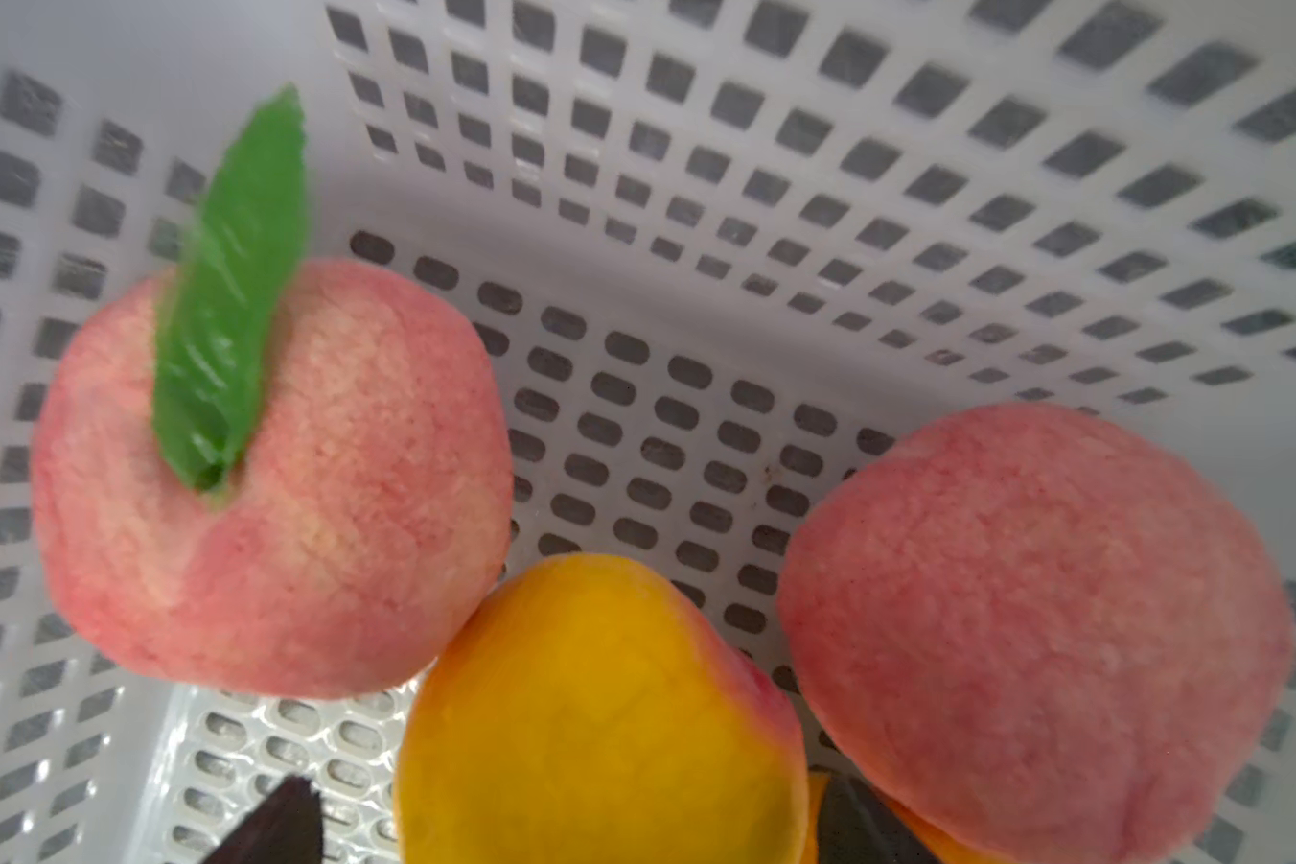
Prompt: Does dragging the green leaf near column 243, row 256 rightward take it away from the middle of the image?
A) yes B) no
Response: B)

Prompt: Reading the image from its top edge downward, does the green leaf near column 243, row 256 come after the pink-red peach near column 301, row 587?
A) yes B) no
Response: B)

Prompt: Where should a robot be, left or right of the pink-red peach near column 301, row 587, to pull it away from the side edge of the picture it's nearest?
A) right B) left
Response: A)

